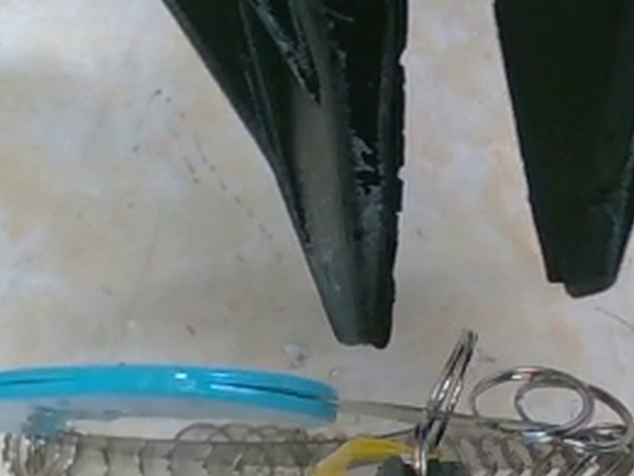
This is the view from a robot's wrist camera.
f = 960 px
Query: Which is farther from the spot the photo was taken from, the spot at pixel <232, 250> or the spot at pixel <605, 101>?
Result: the spot at pixel <232, 250>
